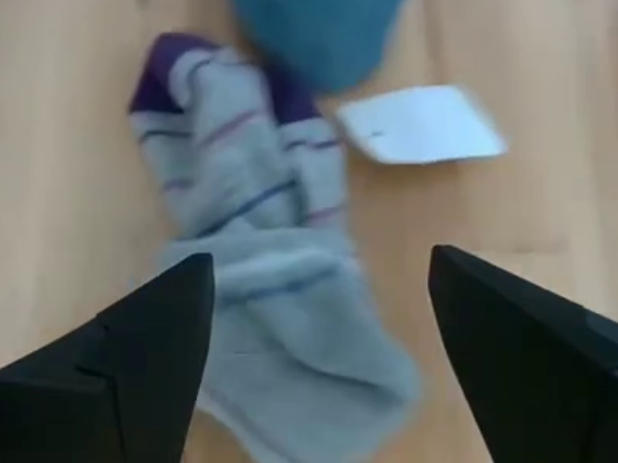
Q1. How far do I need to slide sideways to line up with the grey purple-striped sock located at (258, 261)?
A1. 0.6 in to the left

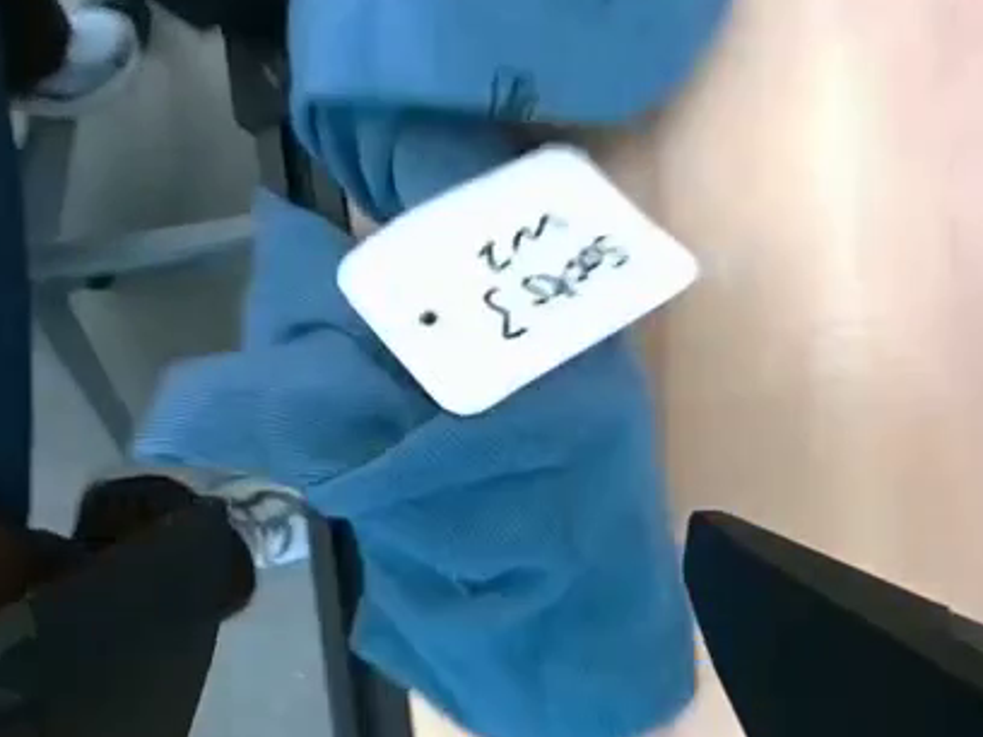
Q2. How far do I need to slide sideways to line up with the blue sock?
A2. 0.3 in to the right

